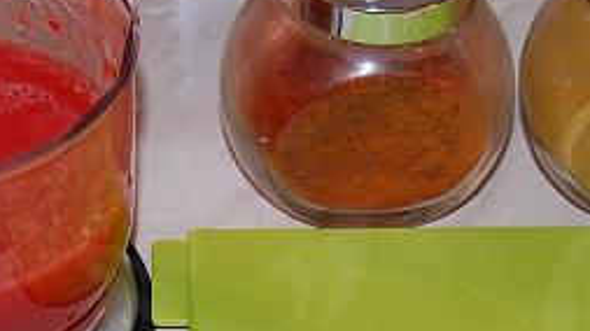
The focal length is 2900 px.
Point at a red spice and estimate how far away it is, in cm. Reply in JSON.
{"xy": [364, 122], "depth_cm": 79.0}
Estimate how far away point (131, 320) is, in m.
0.797
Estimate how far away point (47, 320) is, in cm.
74.0
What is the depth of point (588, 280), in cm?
80.5
